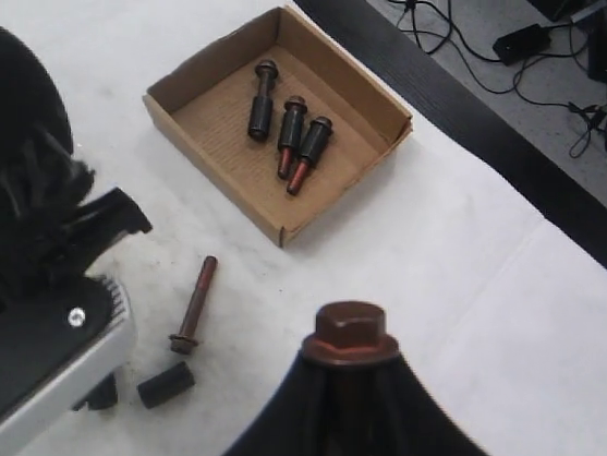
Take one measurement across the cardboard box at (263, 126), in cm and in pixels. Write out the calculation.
Real size ≈ 15.7 cm
Opposite edges: (210, 180), (341, 48)
Size in pixels = √((341 − 210)² + (180 − 48)²) = 186 px
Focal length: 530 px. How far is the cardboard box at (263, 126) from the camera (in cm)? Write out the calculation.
Depth = focal length × real size / size in pixels = 530 × 15.7 / 186 = 44.7 cm
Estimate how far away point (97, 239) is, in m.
0.233
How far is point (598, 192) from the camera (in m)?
1.417
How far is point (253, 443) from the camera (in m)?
0.078
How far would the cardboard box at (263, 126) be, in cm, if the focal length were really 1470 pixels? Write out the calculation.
Depth = focal length × real size / size in pixels = 1470 × 15.7 / 186 = 124.1 cm
